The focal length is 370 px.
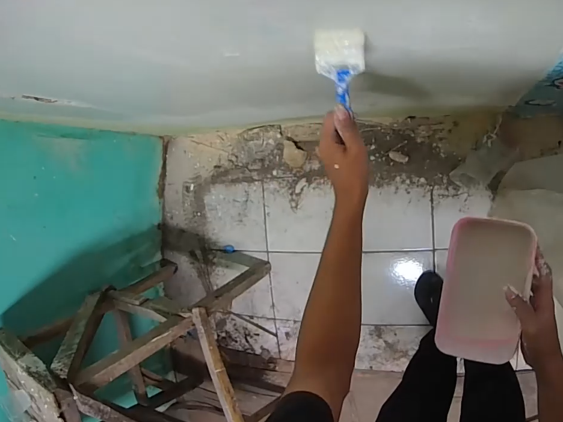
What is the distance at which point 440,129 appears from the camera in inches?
43.60

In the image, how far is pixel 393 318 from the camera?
1.250m

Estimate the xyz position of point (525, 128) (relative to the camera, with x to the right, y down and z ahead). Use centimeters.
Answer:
(76.8, -25.4, 97.2)

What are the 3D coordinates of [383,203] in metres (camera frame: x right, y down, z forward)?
(0.346, -0.024, 1.228)

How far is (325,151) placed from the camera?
50.4cm

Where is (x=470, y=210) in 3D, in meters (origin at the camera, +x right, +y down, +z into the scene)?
(0.611, 0.007, 1.097)

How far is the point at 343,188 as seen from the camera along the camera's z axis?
0.492 metres

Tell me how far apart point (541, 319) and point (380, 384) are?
3.531 feet

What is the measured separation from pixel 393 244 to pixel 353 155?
32.43 inches

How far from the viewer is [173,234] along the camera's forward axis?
1.614 m

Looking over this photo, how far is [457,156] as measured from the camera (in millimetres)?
1089

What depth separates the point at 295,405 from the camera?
371 millimetres

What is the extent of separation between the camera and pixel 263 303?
1.448 m

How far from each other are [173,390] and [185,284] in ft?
1.624

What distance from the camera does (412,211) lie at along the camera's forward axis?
3.872ft
